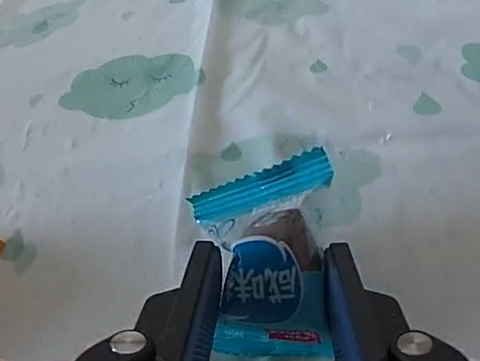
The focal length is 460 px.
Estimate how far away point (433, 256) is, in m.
0.134
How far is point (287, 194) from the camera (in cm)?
12.1
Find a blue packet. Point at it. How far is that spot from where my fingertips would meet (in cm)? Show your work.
Where the fingertips would meet: pixel (272, 259), depth ≈ 12.9 cm
Blue packet: pixel (271, 306), depth ≈ 10.6 cm
Ahead = object depth - fingertip depth = 10.6 - 12.9 = -2.3 cm
Right of the fingertips ≈ 0.0 cm
Down from the fingertips ≈ 0.5 cm
Distance = √(ahead² + right² + down²) = √((-2.3)² + 0.0² + 0.5²) = 2.4 cm
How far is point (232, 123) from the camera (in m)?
0.184
